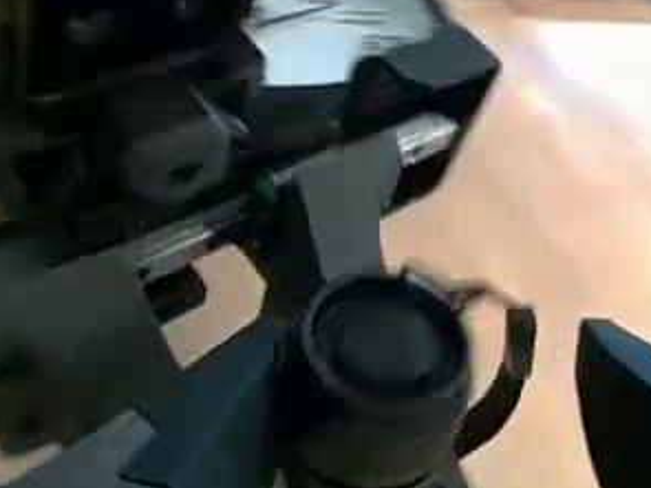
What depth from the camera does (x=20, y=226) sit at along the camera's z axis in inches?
5.96

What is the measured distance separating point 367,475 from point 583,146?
363mm

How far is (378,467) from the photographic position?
3.95 inches

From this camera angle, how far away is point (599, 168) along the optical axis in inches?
15.82

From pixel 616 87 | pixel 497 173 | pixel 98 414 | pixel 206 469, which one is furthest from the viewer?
pixel 616 87

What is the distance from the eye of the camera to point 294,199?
16.7 centimetres

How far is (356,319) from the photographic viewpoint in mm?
101

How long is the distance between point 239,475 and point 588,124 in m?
0.416

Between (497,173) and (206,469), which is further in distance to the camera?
(497,173)

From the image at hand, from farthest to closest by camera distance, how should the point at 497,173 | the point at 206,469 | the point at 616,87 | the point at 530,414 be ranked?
the point at 616,87 > the point at 497,173 > the point at 530,414 > the point at 206,469

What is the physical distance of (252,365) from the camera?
88 mm

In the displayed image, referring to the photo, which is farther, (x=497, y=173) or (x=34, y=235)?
(x=497, y=173)

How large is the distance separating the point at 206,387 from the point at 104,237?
84 mm

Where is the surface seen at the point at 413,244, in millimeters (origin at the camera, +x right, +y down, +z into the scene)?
(43, 0, 337)

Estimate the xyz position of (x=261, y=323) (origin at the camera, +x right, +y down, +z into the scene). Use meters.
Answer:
(-0.009, 0.011, 0.104)

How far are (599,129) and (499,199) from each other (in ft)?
0.382

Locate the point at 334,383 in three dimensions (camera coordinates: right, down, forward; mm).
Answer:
(1, 18, 93)

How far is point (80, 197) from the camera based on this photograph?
0.157 m

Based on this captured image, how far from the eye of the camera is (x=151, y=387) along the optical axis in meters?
0.140

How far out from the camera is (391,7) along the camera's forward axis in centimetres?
43.2

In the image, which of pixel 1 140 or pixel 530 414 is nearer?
pixel 1 140

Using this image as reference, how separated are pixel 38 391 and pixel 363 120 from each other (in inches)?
3.97

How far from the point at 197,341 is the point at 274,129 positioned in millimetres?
134
